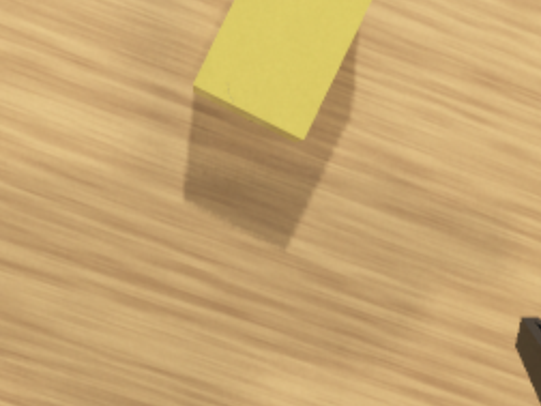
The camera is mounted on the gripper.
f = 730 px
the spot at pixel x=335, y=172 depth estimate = 216 millimeters
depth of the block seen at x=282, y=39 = 194 millimeters
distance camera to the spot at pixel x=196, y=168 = 212 millimeters
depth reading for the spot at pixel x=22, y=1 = 206 millimeters
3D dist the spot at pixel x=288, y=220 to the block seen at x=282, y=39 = 53 millimeters
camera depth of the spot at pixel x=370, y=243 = 218 millimeters
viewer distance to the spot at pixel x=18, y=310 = 209 millimeters
